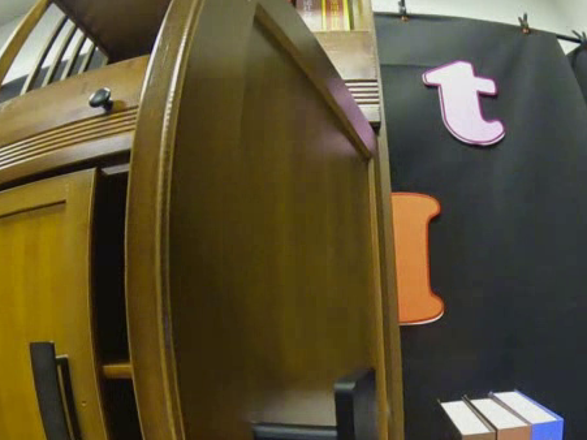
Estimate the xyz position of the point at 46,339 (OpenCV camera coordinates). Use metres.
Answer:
(-0.253, 0.113, 0.350)

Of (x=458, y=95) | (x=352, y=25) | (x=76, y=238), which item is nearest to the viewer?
(x=76, y=238)

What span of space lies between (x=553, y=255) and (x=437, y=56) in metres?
0.65

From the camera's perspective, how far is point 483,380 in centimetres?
74.1

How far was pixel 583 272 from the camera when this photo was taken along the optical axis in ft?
2.49

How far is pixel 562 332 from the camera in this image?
730mm

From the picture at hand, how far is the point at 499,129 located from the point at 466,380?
67.1 centimetres

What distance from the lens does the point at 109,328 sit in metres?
0.39

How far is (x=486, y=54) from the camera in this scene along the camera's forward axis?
98.9cm

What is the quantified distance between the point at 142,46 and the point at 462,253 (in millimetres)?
912

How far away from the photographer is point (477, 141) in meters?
0.90

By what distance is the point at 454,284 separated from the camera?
81.6 cm

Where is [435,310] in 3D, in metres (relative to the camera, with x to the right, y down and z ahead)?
(0.295, 0.207, 0.809)

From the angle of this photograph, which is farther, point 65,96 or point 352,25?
point 352,25

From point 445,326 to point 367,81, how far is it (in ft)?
2.05

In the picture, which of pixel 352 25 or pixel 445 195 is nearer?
pixel 352 25

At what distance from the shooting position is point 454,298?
80.7 centimetres

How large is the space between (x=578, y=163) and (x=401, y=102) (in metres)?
0.46

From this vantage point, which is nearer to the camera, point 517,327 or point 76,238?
point 76,238

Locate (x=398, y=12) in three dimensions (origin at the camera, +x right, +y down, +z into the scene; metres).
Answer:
(0.271, -0.732, 1.084)

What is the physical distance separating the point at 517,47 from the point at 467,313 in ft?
2.89

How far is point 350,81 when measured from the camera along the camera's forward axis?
0.39 meters

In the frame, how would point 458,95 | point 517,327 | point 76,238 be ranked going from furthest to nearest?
1. point 458,95
2. point 517,327
3. point 76,238
